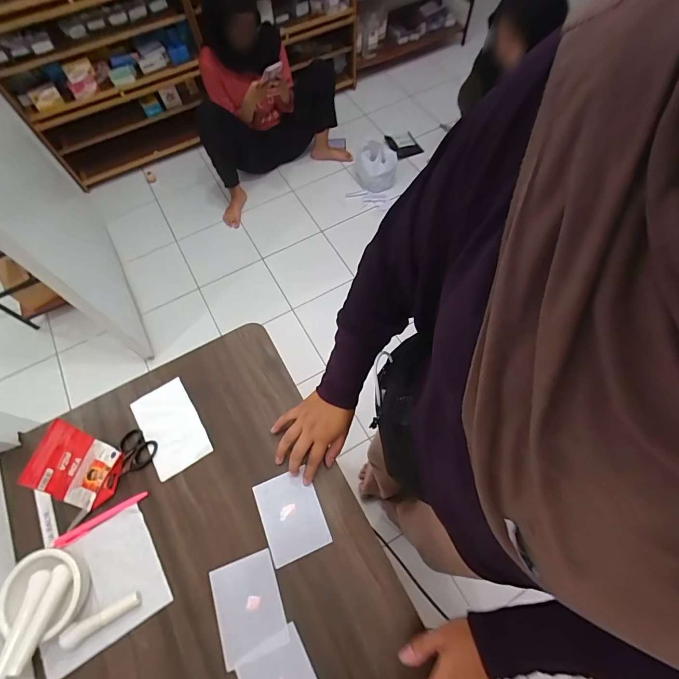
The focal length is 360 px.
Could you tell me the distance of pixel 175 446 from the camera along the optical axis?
1.811ft

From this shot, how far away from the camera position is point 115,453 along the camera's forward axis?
1.735ft

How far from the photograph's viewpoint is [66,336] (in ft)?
4.863

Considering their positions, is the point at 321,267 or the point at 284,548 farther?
the point at 321,267

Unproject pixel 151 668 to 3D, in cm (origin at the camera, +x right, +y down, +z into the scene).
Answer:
(-23.4, 41.0, 44.9)

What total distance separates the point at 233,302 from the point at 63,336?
695 mm

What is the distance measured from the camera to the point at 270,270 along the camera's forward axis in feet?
5.589

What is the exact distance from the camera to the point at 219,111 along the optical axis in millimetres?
1565

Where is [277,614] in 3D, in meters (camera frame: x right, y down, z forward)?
(-0.081, 0.357, 0.466)

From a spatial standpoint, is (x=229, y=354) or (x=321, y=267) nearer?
(x=229, y=354)

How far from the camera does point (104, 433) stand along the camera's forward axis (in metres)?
0.577

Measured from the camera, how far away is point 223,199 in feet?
5.755

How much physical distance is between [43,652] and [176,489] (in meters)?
0.231

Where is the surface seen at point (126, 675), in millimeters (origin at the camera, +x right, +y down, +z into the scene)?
(-265, 417, 447)

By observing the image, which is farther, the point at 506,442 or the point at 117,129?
the point at 117,129

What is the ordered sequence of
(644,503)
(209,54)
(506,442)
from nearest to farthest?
(644,503) < (506,442) < (209,54)

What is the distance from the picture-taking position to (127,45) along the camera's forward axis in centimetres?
159.1

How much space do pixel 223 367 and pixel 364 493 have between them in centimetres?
76.5

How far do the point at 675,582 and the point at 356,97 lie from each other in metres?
2.405

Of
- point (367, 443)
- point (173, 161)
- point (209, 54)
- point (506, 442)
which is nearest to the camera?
point (506, 442)

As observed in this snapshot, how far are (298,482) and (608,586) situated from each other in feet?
1.305

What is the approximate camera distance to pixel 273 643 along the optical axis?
0.453m

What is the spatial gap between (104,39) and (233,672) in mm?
2196
